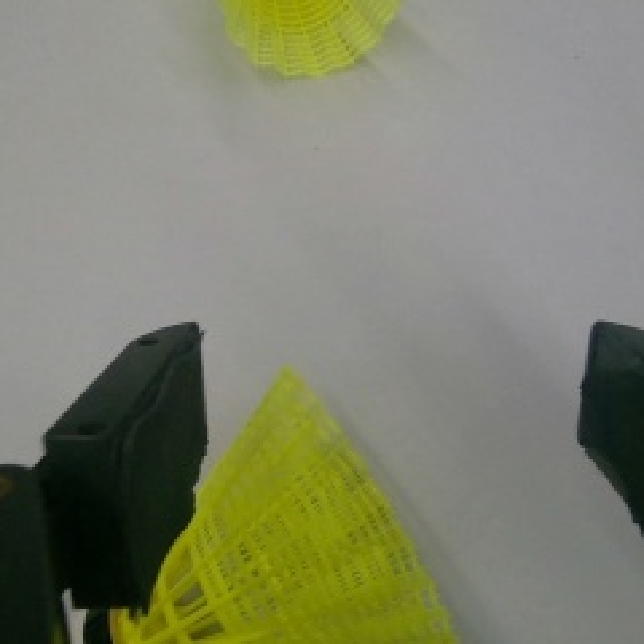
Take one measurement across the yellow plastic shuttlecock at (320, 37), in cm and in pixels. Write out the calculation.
True size ≈ 5.4 cm
Edge pixels: (232, 37), (379, 37)
Size in the image = 379 - 232 = 147 px
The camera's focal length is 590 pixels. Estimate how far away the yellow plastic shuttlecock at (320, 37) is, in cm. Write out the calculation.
Depth = focal length * true size / size in the image = 590 * 5.4 / 147 = 21.7 cm
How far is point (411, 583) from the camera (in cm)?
14.1
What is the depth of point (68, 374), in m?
0.162
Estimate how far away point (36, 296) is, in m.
0.171
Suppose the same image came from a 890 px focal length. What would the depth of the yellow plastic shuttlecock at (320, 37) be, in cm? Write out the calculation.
Depth = focal length * true size / size in the image = 890 * 5.4 / 147 = 32.7 cm
